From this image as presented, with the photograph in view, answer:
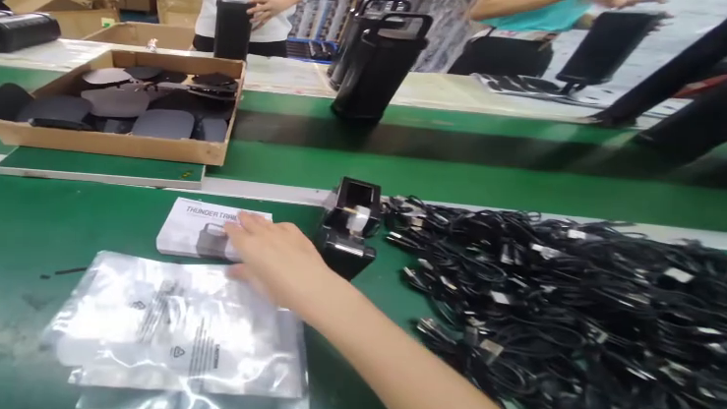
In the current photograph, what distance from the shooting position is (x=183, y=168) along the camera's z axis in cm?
38.4

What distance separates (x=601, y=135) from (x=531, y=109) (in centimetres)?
19.7

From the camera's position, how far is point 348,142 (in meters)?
0.756

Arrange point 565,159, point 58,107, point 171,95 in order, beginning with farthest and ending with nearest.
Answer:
point 565,159 → point 171,95 → point 58,107

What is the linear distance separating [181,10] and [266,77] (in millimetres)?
1298

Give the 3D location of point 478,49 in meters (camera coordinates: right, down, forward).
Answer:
(0.434, -0.770, 1.295)

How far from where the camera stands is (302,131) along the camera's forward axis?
116.4 cm

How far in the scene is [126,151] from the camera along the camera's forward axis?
1.109 feet

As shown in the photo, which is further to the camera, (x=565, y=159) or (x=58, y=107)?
(x=565, y=159)

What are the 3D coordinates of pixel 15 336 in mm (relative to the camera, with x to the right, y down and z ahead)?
(-289, 165, 217)

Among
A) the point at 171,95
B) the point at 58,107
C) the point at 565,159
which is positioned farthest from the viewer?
the point at 565,159

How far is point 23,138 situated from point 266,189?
0.373 m

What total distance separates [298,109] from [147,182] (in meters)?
0.836

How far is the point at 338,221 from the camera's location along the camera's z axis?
0.401 metres

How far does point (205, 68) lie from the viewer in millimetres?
598

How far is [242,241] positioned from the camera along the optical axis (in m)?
0.286

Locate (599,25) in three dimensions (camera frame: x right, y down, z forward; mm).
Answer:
(591, -623, 990)

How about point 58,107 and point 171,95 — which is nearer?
point 58,107

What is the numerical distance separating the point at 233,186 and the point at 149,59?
51.9 cm

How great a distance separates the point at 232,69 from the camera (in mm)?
617

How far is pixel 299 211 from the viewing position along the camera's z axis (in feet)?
1.459

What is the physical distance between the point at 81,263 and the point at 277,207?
25.1cm
